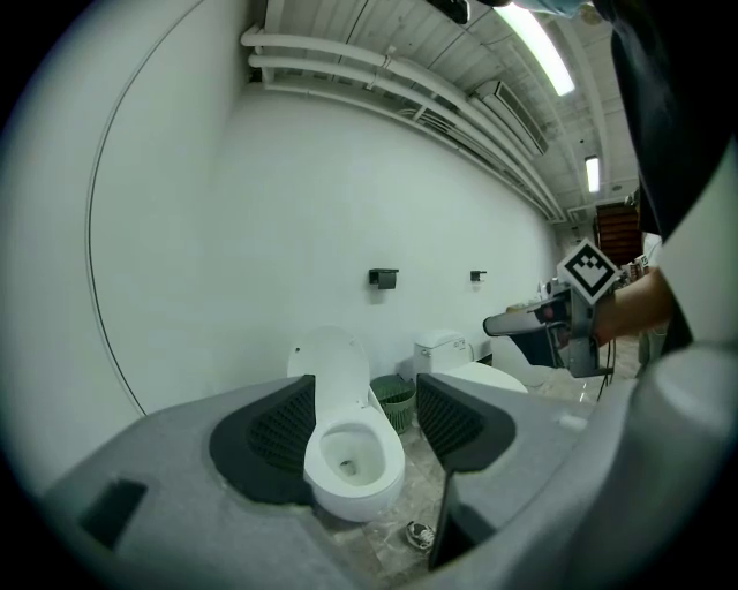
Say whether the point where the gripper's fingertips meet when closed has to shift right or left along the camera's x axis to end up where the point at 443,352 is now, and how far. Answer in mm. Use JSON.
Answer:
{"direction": "right", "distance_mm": 475}

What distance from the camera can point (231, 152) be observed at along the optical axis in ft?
2.536

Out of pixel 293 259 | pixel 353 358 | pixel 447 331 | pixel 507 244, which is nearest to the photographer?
pixel 353 358

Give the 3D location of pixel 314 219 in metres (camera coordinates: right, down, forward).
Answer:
(-0.354, -0.459, 1.035)

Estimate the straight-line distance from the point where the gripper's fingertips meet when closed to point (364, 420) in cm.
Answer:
73.9

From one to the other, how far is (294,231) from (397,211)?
0.784m

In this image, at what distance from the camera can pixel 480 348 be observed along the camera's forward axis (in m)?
1.804

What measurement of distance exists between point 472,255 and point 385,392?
62.86 inches

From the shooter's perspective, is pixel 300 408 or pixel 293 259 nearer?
pixel 300 408

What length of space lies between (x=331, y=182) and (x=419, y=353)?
4.266ft

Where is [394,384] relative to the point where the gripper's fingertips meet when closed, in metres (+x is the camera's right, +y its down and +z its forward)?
(0.191, 0.689, 1.172)

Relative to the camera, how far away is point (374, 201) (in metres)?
1.206

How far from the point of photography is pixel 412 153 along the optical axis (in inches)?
53.34

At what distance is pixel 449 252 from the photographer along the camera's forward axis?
153.1 centimetres

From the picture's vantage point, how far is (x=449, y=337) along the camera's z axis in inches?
43.78

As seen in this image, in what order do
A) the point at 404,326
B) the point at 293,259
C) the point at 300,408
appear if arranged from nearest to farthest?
the point at 300,408 < the point at 293,259 < the point at 404,326

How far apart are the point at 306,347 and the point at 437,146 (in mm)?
2230

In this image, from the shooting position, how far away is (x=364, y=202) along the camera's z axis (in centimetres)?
117.4

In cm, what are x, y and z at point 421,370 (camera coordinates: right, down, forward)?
(34.3, 52.9, 107.6)

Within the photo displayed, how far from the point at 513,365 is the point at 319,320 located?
74.74 inches

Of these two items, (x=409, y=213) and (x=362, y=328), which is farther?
(x=409, y=213)

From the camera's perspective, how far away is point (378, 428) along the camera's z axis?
60.7 cm

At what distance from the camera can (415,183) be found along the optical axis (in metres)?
1.366

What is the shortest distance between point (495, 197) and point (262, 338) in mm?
3072

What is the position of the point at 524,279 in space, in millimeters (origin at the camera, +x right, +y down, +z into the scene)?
(2579, -199, 2354)

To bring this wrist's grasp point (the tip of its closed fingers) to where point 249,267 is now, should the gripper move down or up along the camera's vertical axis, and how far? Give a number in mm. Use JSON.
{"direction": "up", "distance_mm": 189}
